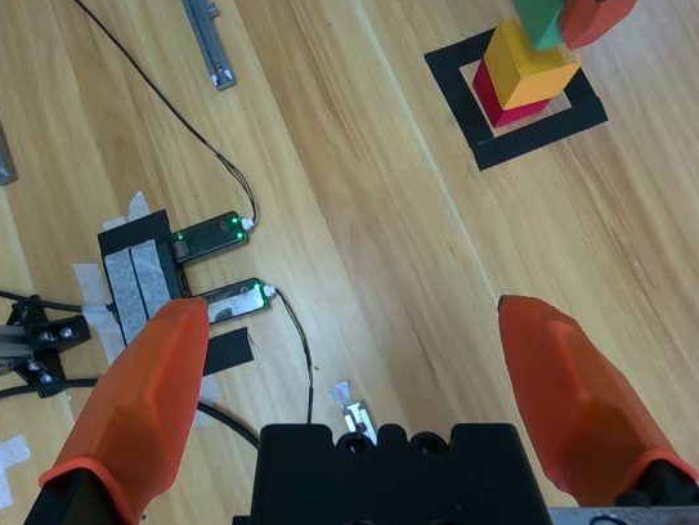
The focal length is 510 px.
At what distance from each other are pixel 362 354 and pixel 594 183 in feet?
0.684

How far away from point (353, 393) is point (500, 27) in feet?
0.831

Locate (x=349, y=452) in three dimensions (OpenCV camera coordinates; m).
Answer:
(0.000, 0.030, 0.078)

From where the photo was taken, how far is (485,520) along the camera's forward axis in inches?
2.64

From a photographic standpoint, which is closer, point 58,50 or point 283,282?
point 283,282

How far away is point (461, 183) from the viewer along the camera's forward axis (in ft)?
1.233

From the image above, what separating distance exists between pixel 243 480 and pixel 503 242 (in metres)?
0.250

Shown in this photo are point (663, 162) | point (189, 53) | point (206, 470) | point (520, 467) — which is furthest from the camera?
point (189, 53)

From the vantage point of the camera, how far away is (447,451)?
3.07 inches

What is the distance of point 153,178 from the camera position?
38.5cm

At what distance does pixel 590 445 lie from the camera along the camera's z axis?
101 mm

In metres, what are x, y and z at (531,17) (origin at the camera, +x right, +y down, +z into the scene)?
(0.097, -0.131, 0.277)

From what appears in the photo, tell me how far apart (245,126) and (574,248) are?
0.260m

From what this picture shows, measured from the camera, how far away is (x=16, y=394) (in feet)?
1.126

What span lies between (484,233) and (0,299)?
0.367 metres

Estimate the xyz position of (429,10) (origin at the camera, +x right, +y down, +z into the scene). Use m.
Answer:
(0.062, -0.195, 0.402)

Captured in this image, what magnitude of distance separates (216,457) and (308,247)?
0.536 ft

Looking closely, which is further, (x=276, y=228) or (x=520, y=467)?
(x=276, y=228)

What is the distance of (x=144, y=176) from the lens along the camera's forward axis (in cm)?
38.6

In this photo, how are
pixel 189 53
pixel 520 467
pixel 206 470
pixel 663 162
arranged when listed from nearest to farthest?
pixel 520 467 < pixel 206 470 < pixel 663 162 < pixel 189 53

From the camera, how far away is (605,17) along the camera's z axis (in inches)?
9.31

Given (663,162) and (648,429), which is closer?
(648,429)

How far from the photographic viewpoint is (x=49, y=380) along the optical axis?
0.350 meters
